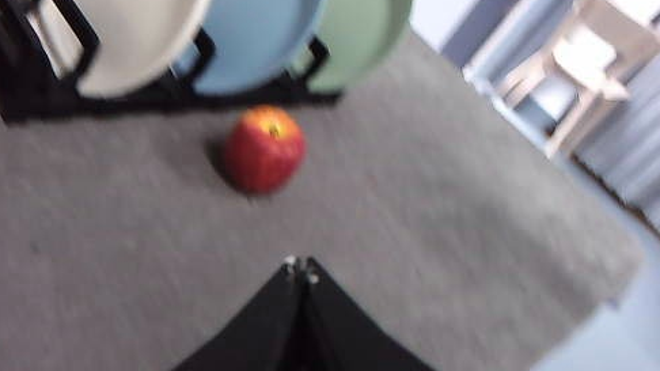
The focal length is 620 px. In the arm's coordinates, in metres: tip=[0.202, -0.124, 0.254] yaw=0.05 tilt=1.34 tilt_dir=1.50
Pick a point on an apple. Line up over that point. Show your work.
Apple: at (264, 147)
Where the gripper would land: below the picture
Error right in the picture ≈ 0.061 m
Error up in the picture ≈ 0.326 m
Picture right, in the arm's axes = (cos(yaw), sin(yaw)) = (cos(0.05), sin(0.05)) = (0.999, 0.050)
Picture up, in the arm's axes = (-sin(yaw), cos(yaw)) = (-0.050, 0.999)
Move = error right * picture right + error up * picture up = 0.061 * (0.999, 0.050) + 0.326 * (-0.050, 0.999) = (0.045, 0.329) m
Target = tip + move = (0.202, -0.124) + (0.045, 0.329) = (0.247, 0.205) m
Length of the move = sqrt(0.045^2 + 0.329^2) = 0.332 m
Lined up already (within 0.02 m)? 0.332 >= 0.02, so no
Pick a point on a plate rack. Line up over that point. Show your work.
Plate rack: at (12, 52)
Where the gripper would land: below the picture
Error right in the picture ≈ -0.146 m
Error up in the picture ≈ 0.350 m
Picture right, in the arm's axes = (cos(yaw), sin(yaw)) = (cos(0.05), sin(0.05)) = (0.999, 0.050)
Picture up, in the arm's axes = (-sin(yaw), cos(yaw)) = (-0.050, 0.999)
Move = error right * picture right + error up * picture up = -0.146 * (0.999, 0.050) + 0.350 * (-0.050, 0.999) = (-0.163, 0.342) m
Target = tip + move = (0.202, -0.124) + (-0.163, 0.342) = (0.039, 0.218) m
Length of the move = sqrt((-0.163)^2 + 0.342^2) = 0.379 m
Lined up already (within 0.02 m)? 0.379 >= 0.02, so no
